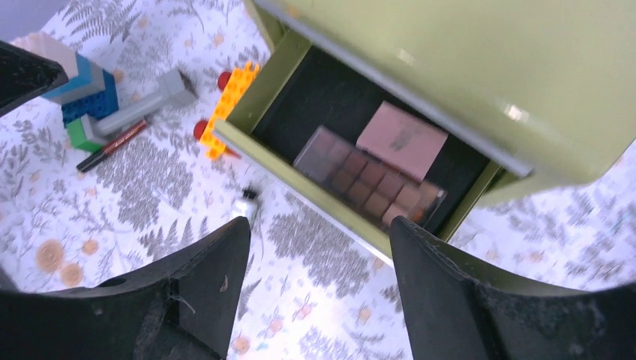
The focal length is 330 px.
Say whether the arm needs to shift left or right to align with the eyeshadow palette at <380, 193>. right
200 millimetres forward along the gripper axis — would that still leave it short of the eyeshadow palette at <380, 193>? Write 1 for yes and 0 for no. 0
